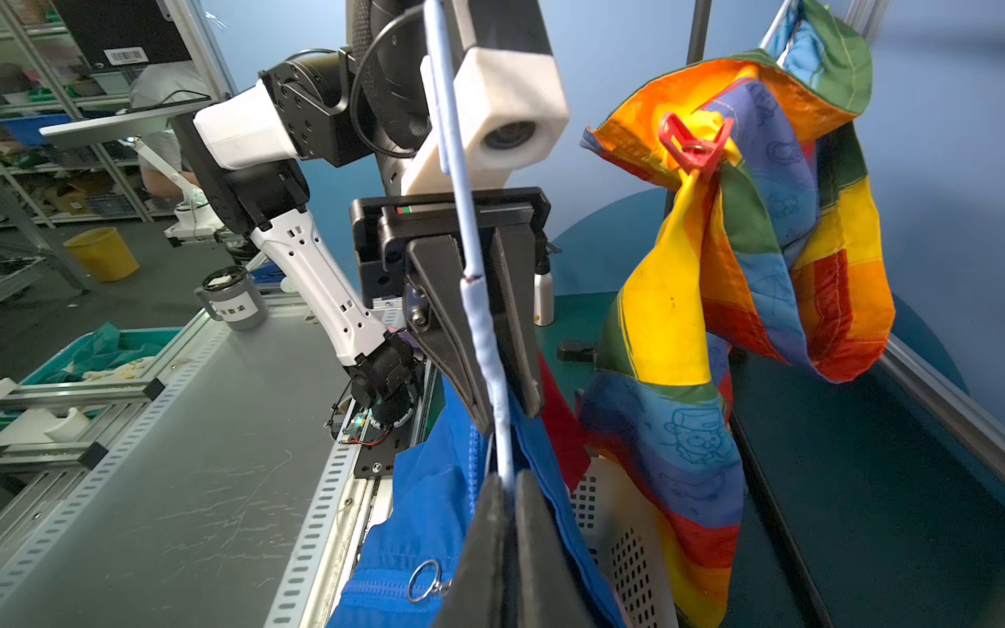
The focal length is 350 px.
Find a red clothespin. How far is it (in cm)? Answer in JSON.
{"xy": [699, 153], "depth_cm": 17.3}
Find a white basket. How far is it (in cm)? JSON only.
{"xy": [612, 508], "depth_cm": 38.1}
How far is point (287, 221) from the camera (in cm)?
41.0
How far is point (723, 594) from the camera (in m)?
0.284
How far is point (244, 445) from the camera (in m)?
0.576
